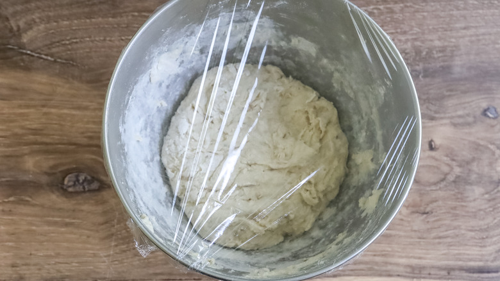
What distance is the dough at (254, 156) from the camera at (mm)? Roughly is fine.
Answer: about 404 mm
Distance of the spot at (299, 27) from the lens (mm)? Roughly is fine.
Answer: about 389 mm
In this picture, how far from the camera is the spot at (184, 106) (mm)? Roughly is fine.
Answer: about 412 mm
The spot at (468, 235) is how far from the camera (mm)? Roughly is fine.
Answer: about 418 mm
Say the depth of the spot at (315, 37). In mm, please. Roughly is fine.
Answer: about 390 mm
